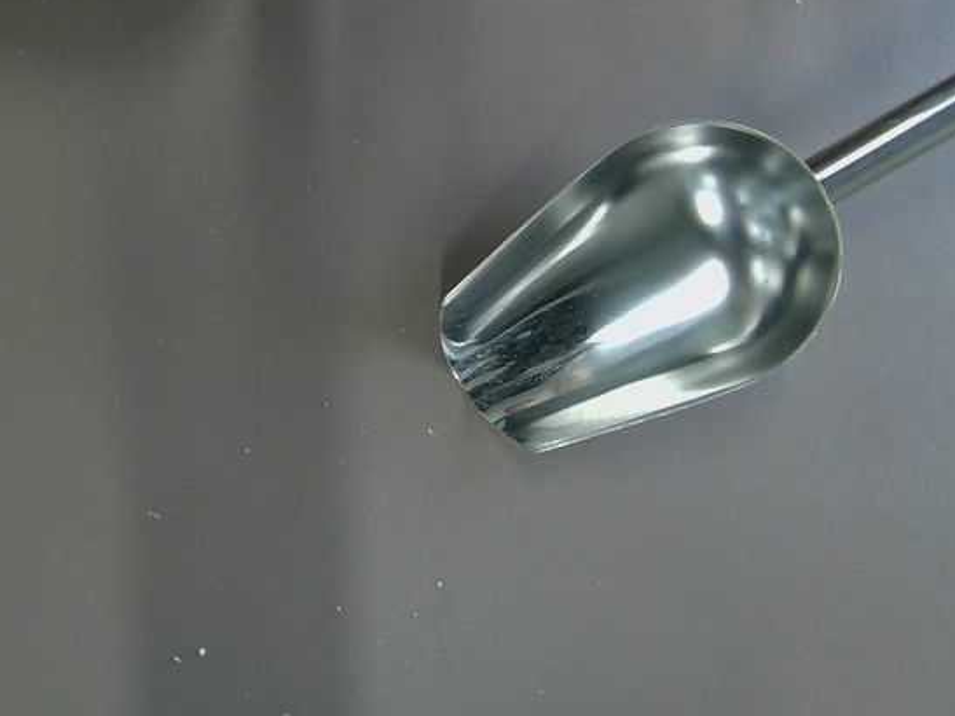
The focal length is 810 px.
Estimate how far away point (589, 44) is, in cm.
31.9
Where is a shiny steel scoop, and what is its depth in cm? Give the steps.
Location: (680, 269)
Edges: (690, 125), (774, 367)
Apparent size = √((774 − 690)² + (367 − 125)²) = 256 px
Real size ≈ 9.1 cm
Distance = focal length × real size ÷ apparent size = 810 × 9.1 ÷ 256 = 28.8 cm
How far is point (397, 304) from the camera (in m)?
0.324
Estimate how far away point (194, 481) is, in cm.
32.9
